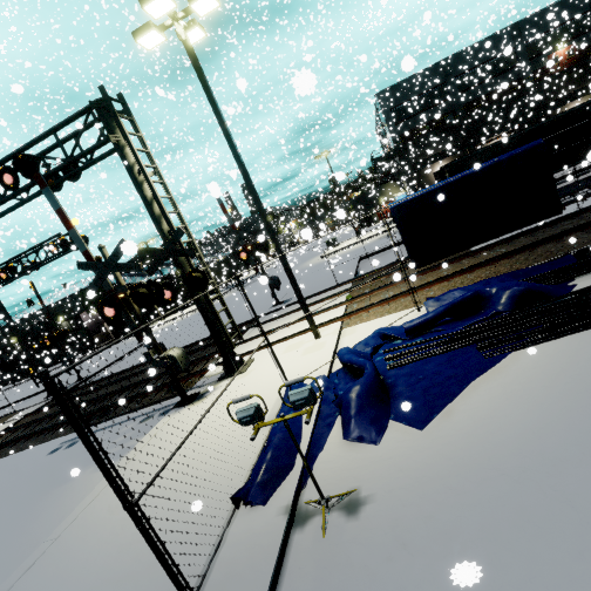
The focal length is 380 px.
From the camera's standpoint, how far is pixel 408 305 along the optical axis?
11.7m

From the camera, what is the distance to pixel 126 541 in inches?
235

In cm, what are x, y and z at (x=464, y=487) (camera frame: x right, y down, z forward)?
(200, 226, 417)

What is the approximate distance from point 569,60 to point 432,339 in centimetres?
5232

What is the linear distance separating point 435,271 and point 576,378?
9.11m

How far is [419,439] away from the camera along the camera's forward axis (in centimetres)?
536

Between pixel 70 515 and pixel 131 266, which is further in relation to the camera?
pixel 131 266

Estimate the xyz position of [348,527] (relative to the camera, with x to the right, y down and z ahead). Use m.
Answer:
(0.66, 2.82, 4.38)

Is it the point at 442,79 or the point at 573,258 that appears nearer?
the point at 573,258

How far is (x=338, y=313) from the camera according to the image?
554 inches

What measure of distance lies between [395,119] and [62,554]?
51.5 meters

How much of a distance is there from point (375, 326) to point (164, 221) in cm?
715

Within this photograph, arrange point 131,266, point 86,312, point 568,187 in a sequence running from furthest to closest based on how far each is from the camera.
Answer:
point 86,312
point 568,187
point 131,266

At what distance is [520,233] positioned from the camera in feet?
42.8

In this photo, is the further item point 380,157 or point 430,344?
point 380,157

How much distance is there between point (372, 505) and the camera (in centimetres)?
453

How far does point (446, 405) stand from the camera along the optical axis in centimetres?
580

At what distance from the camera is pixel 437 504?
4118 mm

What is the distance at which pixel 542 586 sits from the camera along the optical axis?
2876 mm

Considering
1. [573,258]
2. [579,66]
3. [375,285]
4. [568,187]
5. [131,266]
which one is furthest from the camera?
[579,66]

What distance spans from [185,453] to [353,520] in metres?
4.83

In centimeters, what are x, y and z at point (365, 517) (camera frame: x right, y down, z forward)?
(87, 273, 442)

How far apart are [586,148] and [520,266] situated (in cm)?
1438
